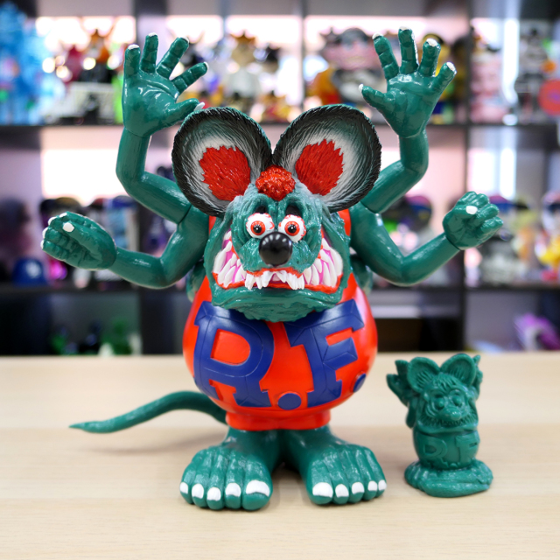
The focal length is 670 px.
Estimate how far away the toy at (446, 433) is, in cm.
41.8
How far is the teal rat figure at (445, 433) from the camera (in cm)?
41.8
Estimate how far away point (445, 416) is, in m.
0.397
